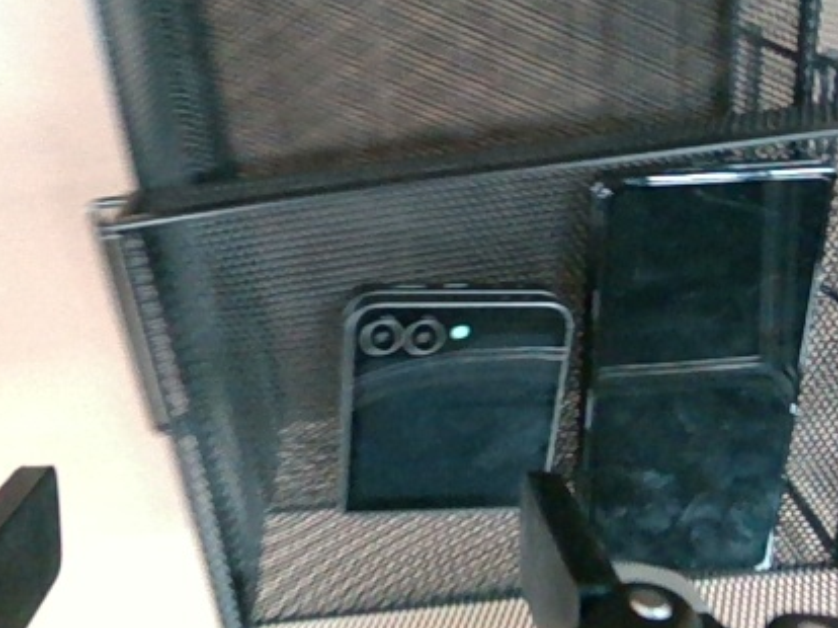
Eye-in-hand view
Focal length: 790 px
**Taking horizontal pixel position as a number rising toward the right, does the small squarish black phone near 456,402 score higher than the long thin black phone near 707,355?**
no

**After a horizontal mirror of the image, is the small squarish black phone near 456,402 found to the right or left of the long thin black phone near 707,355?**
right

